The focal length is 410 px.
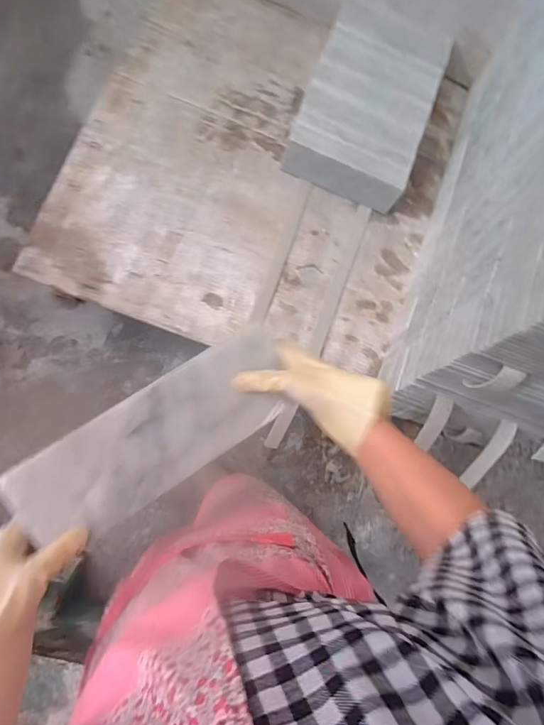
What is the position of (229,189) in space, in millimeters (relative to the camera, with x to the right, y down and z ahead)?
(-110, -442, 1056)

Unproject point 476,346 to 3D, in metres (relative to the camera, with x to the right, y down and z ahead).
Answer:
(0.309, -0.023, 0.639)

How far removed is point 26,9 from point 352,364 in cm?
152.5

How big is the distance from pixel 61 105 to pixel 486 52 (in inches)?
48.95

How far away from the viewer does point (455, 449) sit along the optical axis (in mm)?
1302

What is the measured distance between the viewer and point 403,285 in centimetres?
109.3

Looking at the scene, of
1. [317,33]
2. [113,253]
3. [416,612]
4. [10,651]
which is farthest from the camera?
[317,33]

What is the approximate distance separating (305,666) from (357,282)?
0.96 meters

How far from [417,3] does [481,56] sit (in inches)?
8.57

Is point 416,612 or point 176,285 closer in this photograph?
point 416,612

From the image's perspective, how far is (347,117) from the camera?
3.261 feet

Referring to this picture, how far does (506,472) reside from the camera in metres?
1.30

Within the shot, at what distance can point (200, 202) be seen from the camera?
1033 millimetres

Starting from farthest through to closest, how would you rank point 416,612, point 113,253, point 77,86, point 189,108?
1. point 77,86
2. point 189,108
3. point 113,253
4. point 416,612

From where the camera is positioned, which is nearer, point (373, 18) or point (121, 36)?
point (373, 18)

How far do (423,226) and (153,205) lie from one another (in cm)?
71.6

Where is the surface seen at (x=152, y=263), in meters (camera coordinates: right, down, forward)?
(-0.290, -0.240, 0.987)

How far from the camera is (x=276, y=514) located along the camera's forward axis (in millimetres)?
462

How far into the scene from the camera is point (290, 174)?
1.08 m

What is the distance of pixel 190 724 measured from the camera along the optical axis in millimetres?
183

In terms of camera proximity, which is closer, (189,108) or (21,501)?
(21,501)

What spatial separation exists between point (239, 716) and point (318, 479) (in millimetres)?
1086

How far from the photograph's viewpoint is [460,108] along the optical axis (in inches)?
46.90
